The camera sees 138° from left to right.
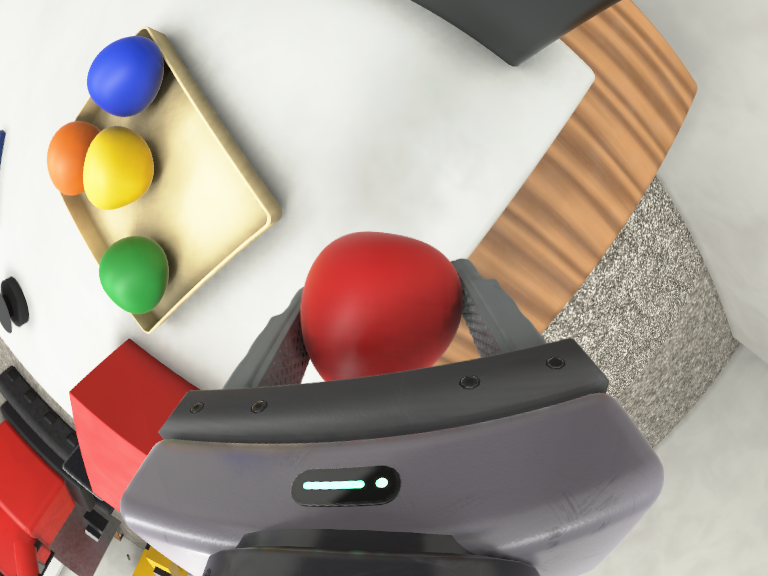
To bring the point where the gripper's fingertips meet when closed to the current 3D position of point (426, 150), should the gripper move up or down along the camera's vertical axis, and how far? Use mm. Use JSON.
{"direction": "up", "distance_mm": 120}

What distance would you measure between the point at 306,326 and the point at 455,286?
66 millimetres

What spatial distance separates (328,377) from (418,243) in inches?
2.74

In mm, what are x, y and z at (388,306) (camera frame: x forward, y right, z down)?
(115, 2, 7)

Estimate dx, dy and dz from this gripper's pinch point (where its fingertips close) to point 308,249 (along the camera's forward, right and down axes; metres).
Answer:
(0.105, -0.071, -0.038)

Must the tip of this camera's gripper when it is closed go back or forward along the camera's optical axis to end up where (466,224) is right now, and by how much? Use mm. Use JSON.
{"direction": "forward", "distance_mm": 93}

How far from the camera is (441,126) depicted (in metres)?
0.247

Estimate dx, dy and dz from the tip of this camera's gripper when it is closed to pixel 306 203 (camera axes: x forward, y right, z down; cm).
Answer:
(8.9, -7.1, -7.8)

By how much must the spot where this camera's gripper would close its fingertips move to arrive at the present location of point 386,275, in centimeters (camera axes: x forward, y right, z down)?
(-6.8, 0.0, -0.7)

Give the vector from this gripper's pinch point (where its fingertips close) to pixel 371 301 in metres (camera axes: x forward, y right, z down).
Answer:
(-0.071, -0.005, 0.003)

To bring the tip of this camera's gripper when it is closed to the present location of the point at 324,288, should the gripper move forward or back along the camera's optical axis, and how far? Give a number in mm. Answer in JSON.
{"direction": "back", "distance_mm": 63}

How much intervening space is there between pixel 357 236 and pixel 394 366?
58 mm

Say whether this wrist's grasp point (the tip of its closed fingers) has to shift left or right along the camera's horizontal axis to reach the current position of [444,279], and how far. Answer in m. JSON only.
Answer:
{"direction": "right", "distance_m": 0.024}

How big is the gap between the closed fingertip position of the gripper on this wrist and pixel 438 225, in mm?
121

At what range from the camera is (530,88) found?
22.9cm

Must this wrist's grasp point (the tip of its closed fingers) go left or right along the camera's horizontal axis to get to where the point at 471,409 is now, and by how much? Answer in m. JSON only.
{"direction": "right", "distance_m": 0.016}

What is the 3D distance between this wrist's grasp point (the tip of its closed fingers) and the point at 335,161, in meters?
0.142

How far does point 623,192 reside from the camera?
1.313 feet

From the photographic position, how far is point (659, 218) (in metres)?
1.143

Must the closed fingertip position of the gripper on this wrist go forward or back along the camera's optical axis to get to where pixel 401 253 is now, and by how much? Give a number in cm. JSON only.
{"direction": "back", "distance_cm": 6.0}
